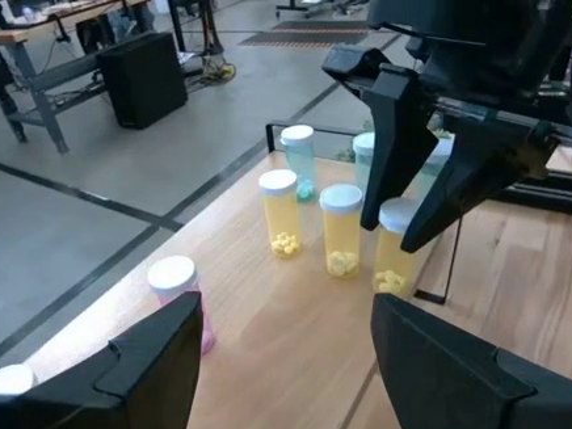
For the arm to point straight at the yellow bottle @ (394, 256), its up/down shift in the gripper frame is 46 mm down.
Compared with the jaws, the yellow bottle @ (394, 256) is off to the right.
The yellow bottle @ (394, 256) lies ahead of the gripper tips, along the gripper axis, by 151 mm.
